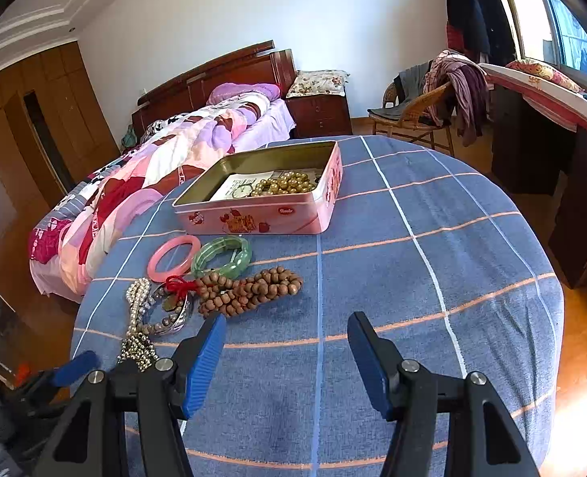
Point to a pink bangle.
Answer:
[173, 256]

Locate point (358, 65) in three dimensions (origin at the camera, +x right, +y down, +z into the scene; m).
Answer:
(0.620, -1.629, 1.862)

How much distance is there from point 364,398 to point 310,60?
2.526 metres

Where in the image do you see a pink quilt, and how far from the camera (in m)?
(154, 175), 0.825 m

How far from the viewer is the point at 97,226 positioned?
27.31 inches

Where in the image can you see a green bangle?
(223, 256)

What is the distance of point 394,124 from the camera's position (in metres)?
1.026

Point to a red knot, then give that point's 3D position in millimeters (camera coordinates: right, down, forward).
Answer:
[179,286], at (-108, 44, 214)

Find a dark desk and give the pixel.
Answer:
(532, 143)

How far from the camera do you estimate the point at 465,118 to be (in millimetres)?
782

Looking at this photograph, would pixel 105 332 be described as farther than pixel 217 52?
No

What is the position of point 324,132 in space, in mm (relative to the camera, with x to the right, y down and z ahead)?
(279, -941, 2038)

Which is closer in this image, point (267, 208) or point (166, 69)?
point (267, 208)

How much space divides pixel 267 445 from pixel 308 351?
0.230ft

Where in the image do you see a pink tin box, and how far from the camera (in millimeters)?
[266, 215], 253 millimeters

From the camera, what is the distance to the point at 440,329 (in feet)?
0.450

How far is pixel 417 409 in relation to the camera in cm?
5.0

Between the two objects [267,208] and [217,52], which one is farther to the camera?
[217,52]

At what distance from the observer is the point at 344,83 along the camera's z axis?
5.954ft

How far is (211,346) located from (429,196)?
0.260 metres

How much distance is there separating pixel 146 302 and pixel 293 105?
2093 mm

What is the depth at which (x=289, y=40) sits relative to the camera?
5.876 feet

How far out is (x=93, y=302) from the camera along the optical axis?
240 mm
